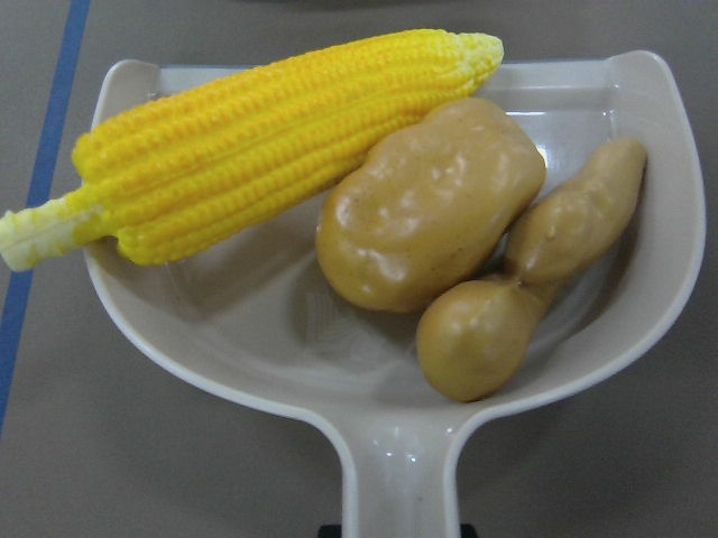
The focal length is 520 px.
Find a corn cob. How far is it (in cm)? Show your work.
Location: (205, 161)
Edge pixels: (222, 77), (277, 213)
Apparent size = sqrt((277 - 222)^2 + (213 - 77)^2) = 147 px
True size: about 5.0 cm
Depth = focal length * true size / apparent size = 520 * 5.0 / 147 = 17.7 cm
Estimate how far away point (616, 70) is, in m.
0.227
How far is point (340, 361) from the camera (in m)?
0.193
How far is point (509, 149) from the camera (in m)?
0.179
